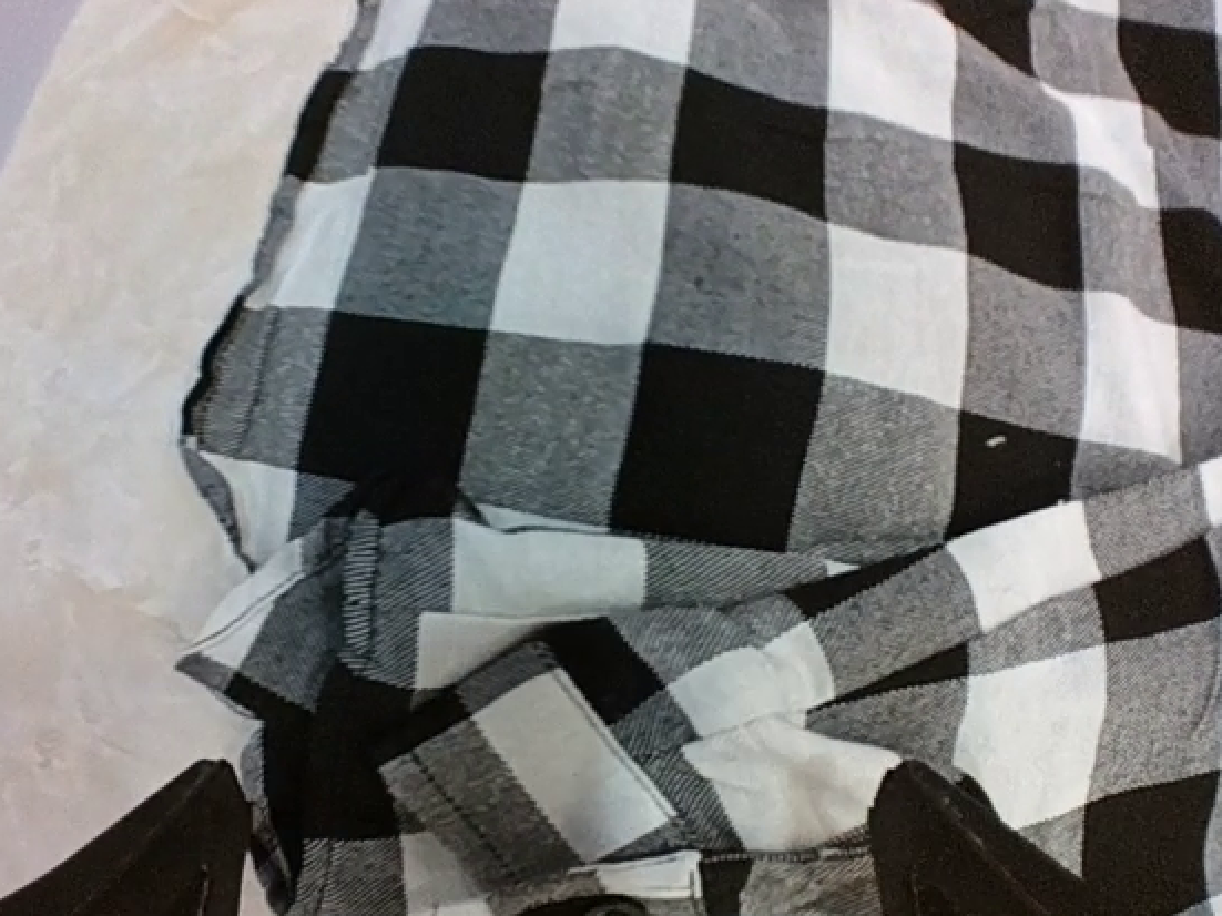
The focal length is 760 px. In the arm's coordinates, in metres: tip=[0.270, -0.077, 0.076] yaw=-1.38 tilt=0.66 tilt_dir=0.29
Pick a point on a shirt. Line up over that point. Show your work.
Shirt: pixel (726, 256)
Going straight down, the gripper lands at: (574, 755)
Gap right in the picture ≈ 0.034 m
Gap up in the picture ≈ 0.107 m
Picture right, in the arm's axes = (cos(yaw), sin(yaw)) = (cos(-1.38), sin(-1.38)) = (0.190, -0.982)
Picture up, in the arm's axes = (-sin(yaw), cos(yaw)) = (0.982, 0.190)
Move = gap right × picture right + gap up × picture up = 0.034 × (0.190, -0.982) + 0.107 × (0.982, 0.190) = (0.112, -0.013) m
Goal = tip + move = (0.270, -0.077) + (0.112, -0.013) = (0.382, -0.090) m
Length of the move = √(0.112² + (-0.013)²) = 0.113 m
Lined up already (within 0.02 m)? 0.113 ≥ 0.02, so no
